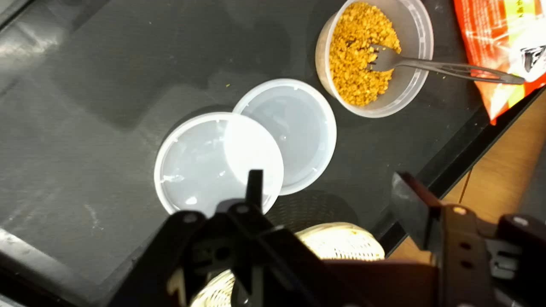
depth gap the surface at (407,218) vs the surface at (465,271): 6.8 centimetres.
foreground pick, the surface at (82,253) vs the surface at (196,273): The surface at (196,273).
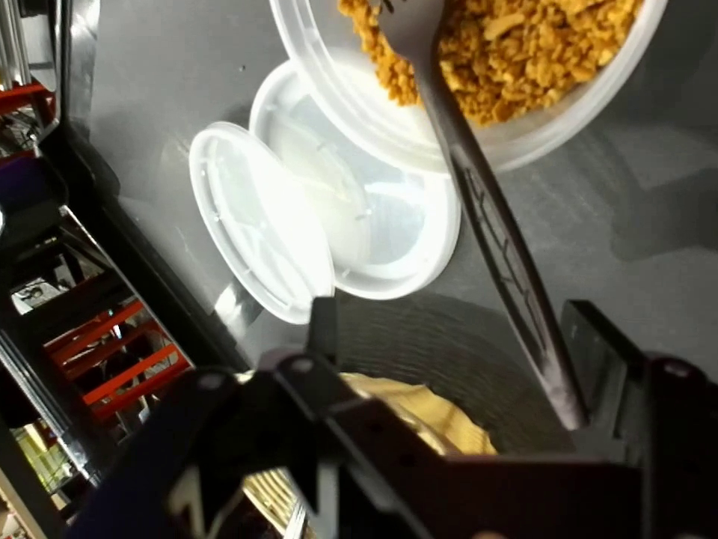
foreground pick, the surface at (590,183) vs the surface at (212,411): The surface at (212,411).
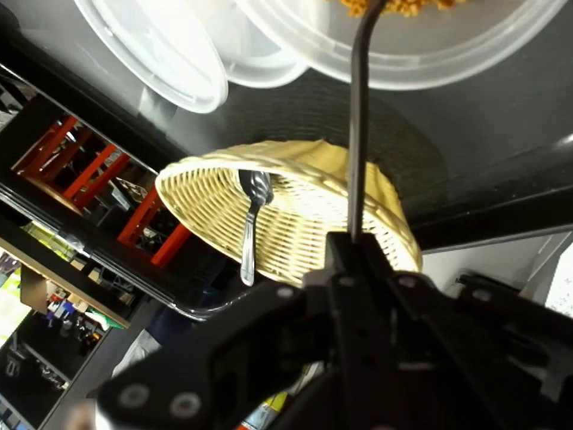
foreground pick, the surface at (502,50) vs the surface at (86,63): The surface at (502,50).
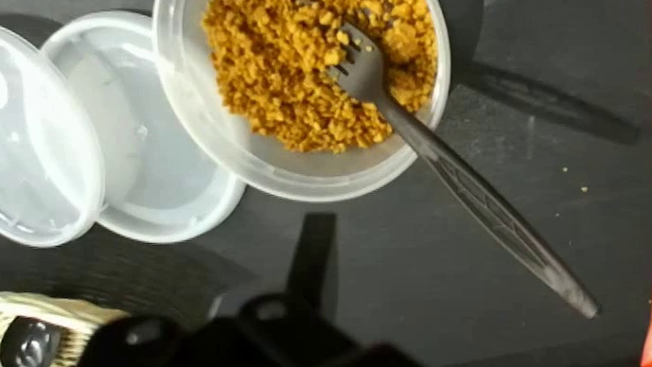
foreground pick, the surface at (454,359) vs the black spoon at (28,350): The surface at (454,359).
